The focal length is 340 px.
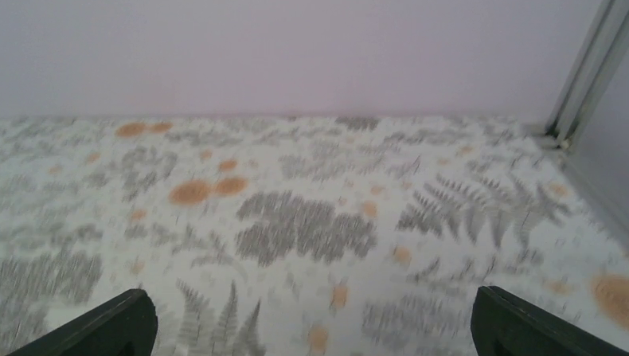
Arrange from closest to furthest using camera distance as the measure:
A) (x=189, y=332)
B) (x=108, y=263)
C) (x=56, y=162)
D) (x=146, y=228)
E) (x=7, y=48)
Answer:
1. (x=189, y=332)
2. (x=108, y=263)
3. (x=146, y=228)
4. (x=56, y=162)
5. (x=7, y=48)

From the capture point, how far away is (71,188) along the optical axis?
355mm

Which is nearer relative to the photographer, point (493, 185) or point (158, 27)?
point (493, 185)

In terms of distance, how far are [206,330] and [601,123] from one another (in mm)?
458

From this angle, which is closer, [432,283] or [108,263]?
[432,283]

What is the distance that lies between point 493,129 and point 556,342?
0.41m

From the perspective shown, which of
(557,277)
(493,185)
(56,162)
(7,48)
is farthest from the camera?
(7,48)

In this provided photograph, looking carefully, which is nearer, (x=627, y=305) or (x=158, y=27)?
(x=627, y=305)

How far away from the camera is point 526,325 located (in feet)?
0.24

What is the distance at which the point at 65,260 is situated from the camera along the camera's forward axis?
278 mm

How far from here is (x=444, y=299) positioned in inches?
9.39

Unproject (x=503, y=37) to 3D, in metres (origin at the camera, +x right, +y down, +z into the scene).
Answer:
(0.215, -0.160, 0.391)

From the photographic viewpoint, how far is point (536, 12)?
0.37 meters

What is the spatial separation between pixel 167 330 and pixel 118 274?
2.86 inches

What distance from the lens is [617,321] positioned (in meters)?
0.22

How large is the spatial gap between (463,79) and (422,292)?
294mm

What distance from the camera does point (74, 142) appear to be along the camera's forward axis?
431mm

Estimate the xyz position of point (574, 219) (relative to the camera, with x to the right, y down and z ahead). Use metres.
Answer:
(0.225, 0.036, 0.295)

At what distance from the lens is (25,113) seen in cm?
49.1

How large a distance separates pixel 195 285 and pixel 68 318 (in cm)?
8.8

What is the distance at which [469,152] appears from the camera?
1.256 ft

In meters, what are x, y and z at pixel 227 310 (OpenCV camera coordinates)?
(-0.061, 0.093, 0.237)

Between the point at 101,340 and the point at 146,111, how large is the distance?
465 millimetres
